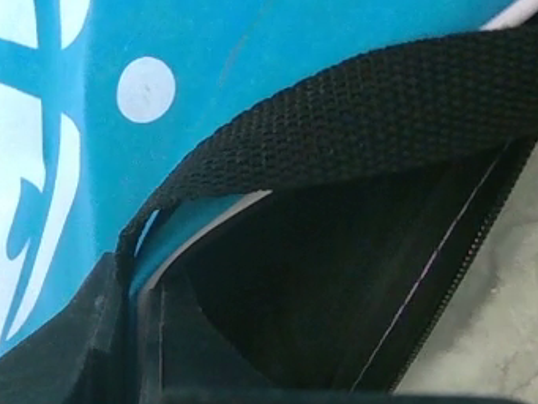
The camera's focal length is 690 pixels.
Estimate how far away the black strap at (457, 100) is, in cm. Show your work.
Physical size: about 1.9 cm
Edges: (438, 39), (473, 152)
Size in pixels = sqrt((473 - 438)^2 + (152 - 39)^2) = 118 px
Depth = focal length * physical size / size in pixels = 690 * 1.9 / 118 = 11.1 cm
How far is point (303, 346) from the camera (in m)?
0.16
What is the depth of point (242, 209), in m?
0.12
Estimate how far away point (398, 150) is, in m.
0.11
